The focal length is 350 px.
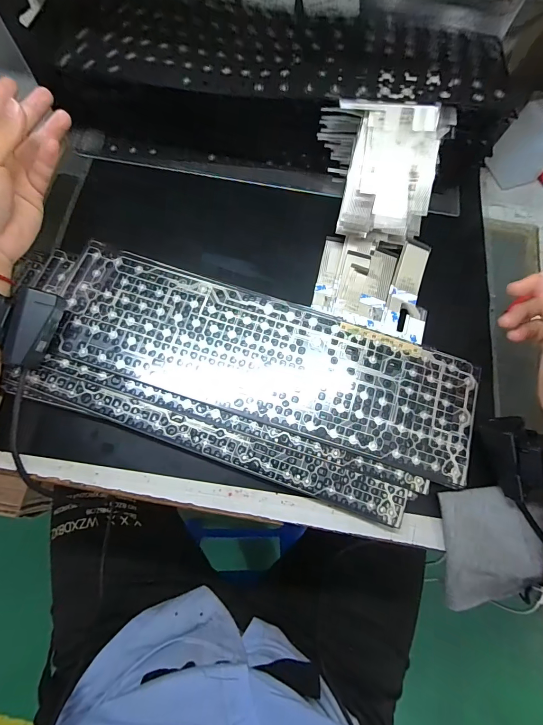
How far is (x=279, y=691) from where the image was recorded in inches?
12.90

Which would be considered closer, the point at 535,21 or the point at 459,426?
the point at 459,426

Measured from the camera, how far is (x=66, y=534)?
1.741 ft

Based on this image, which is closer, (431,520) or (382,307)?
(431,520)

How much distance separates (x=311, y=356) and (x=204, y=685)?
0.34 m

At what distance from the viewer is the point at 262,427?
327 millimetres

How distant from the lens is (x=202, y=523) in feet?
3.22

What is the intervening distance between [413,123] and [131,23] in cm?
30.2

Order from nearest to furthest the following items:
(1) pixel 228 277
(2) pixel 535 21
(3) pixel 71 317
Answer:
(3) pixel 71 317 → (1) pixel 228 277 → (2) pixel 535 21

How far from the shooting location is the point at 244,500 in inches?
12.55

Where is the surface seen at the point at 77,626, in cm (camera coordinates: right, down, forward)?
(-26.4, 35.9, 47.6)

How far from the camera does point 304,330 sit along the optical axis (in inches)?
13.91

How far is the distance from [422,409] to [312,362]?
116mm

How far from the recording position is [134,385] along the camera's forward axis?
13.05 inches

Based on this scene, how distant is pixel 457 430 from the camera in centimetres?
33.6

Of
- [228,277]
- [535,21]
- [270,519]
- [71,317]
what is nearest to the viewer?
[270,519]

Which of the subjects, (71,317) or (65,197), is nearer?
(71,317)

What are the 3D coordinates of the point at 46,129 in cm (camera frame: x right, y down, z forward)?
(-19.6, -20.3, 30.6)

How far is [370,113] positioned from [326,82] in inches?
2.06

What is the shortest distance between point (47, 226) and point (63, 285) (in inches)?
3.25

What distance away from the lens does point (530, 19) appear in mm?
468

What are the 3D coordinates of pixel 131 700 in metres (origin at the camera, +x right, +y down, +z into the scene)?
(-0.138, 0.333, 0.344)

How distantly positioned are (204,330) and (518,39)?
59.8 cm
